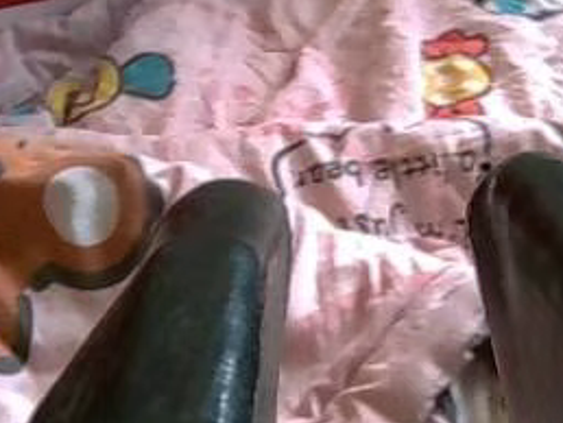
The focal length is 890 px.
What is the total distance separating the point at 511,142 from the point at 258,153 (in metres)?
0.151

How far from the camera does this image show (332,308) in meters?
0.446

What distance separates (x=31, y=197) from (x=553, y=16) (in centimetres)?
45.3

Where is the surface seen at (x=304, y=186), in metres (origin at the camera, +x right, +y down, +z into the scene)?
(0.013, -0.014, 0.522)

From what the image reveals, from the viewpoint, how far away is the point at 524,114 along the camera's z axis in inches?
24.26

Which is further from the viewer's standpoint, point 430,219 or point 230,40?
point 230,40

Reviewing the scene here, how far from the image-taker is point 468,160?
51.2 centimetres

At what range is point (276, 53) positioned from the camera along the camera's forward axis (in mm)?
702

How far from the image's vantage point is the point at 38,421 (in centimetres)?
7.3

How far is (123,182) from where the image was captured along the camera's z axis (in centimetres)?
48.8

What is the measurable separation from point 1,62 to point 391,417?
0.458 metres

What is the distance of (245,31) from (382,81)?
0.137 metres

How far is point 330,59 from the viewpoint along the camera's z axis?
683 mm

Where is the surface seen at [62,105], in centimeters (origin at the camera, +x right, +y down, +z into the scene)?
(-15.8, -7.6, 65.8)

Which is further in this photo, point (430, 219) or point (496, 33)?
point (496, 33)

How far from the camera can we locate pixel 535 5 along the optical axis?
2.385ft

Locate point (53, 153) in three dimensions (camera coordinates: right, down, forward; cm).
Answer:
(-12.3, -3.1, 49.1)

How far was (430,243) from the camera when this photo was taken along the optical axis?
49.8 centimetres

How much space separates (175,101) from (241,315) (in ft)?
1.893

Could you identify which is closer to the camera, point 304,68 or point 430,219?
point 430,219

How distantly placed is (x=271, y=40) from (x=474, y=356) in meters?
0.382
